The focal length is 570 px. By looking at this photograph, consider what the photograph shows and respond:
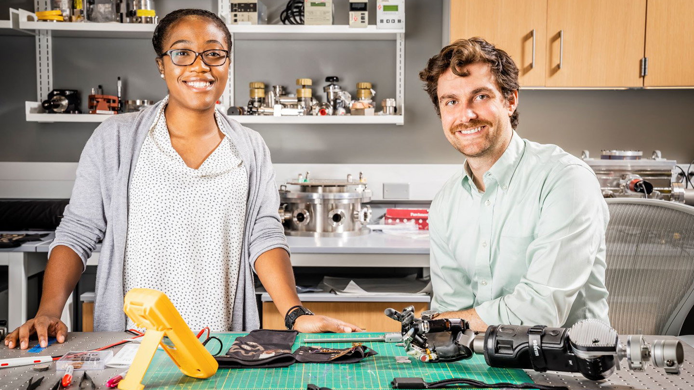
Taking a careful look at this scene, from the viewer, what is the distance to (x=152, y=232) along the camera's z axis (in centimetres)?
147

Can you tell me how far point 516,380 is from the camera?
99 centimetres

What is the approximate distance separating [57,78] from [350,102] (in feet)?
5.05

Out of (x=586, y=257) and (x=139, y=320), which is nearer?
(x=139, y=320)

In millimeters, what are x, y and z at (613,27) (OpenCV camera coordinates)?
(1252, -786, 2682)

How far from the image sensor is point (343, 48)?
9.91ft

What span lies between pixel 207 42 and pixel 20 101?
203 cm

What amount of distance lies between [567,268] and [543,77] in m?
1.71

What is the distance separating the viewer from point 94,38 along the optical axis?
2977 millimetres

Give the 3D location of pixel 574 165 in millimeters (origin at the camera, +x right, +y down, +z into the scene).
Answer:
(529, -69, 1329)

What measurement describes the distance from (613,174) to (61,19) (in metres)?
2.69

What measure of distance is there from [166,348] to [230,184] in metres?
0.63

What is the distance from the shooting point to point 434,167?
304 centimetres

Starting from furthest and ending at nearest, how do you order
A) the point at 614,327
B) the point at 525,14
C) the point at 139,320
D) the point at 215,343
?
the point at 525,14, the point at 614,327, the point at 215,343, the point at 139,320

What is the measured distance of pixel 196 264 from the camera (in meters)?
1.50

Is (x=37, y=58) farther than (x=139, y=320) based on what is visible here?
Yes

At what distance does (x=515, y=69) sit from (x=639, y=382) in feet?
2.70

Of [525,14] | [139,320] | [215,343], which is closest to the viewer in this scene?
[139,320]

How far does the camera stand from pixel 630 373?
102 centimetres

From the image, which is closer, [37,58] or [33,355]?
[33,355]

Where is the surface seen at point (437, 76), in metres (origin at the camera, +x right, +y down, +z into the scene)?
(0.23, -0.31, 1.48)

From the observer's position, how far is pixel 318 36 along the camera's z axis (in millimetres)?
2938

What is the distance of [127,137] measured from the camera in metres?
1.50
